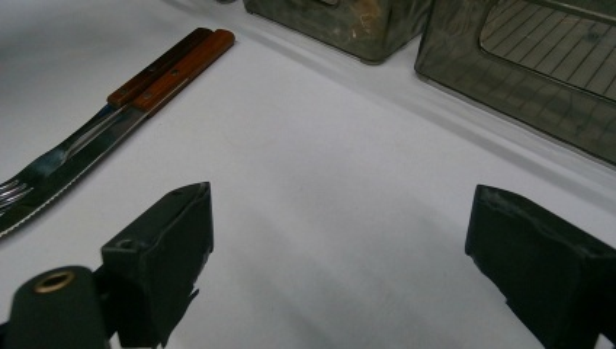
The wood-handled knife at (182, 69) and the spot at (526, 146) are 0.219 metres apart.
The spot at (208, 224) sits 0.086 metres from the camera.
Of the two, the spot at (199, 140) and the wood-handled knife at (182, 69), the one nearest the camera is the spot at (199, 140).
The direct distance between the spot at (506, 217) and the spot at (208, 224) works out to 0.077 metres.
